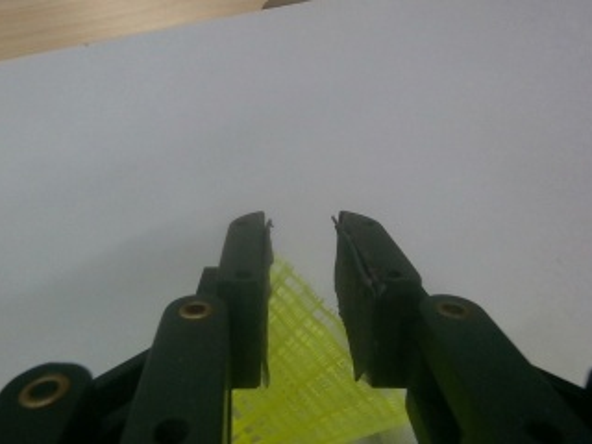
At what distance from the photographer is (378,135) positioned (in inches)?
8.63

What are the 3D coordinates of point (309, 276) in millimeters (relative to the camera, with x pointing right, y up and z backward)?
(5, -23, -169)

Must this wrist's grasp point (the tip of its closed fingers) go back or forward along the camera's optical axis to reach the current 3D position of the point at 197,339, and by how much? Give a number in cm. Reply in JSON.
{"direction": "back", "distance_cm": 5.1}

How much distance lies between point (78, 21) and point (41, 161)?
0.479 ft

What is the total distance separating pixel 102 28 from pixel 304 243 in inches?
8.50

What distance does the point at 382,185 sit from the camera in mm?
201

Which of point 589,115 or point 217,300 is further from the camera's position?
point 589,115

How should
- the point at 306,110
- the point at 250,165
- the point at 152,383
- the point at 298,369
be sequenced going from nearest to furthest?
the point at 152,383
the point at 298,369
the point at 250,165
the point at 306,110

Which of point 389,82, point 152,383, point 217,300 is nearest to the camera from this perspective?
point 152,383

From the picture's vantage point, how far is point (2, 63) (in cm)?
20.5

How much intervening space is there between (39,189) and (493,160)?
0.742ft

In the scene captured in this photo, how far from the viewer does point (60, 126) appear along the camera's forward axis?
0.189 metres

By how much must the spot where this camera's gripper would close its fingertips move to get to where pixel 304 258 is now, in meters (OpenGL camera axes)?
(0.003, -0.008, -0.060)

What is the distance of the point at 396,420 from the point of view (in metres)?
0.116

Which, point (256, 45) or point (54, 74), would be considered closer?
point (54, 74)

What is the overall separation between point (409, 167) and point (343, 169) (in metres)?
0.035

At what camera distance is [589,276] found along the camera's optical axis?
0.192 metres

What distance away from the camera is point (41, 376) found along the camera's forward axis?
58mm

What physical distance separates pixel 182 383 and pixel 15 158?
17.6 cm

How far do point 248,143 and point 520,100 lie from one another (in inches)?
6.72

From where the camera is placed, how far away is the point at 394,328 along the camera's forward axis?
0.078 meters

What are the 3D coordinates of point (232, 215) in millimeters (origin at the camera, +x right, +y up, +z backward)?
(-29, 3, -179)

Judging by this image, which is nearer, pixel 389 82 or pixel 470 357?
pixel 470 357

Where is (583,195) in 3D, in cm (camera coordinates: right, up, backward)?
(14.8, 1.4, -21.9)

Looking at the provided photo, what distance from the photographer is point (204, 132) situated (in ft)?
0.662

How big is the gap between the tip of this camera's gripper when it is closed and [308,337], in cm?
4.3

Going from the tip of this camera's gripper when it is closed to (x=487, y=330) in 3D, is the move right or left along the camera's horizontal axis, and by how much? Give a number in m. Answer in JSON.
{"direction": "right", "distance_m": 0.031}
